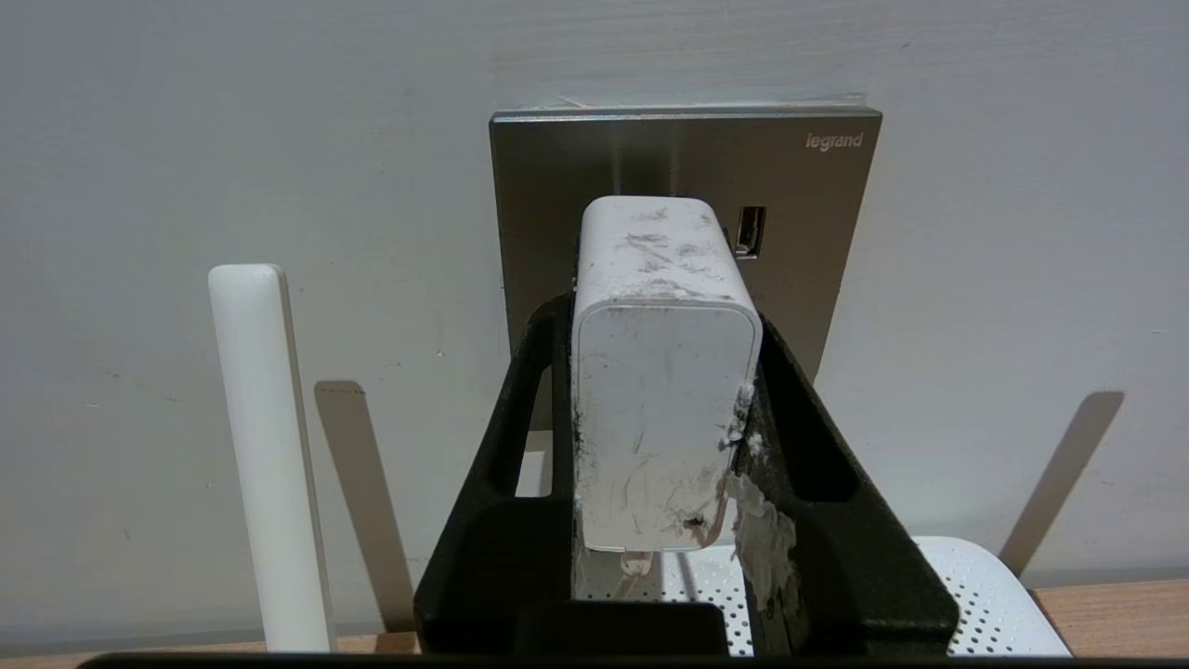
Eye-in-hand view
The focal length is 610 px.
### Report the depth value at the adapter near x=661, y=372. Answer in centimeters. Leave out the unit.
10.2

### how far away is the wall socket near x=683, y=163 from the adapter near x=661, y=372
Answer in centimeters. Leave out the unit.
6.1

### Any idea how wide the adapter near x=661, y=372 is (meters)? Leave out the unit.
0.031

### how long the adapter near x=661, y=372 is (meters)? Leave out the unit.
0.073

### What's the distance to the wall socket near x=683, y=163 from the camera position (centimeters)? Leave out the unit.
14.0

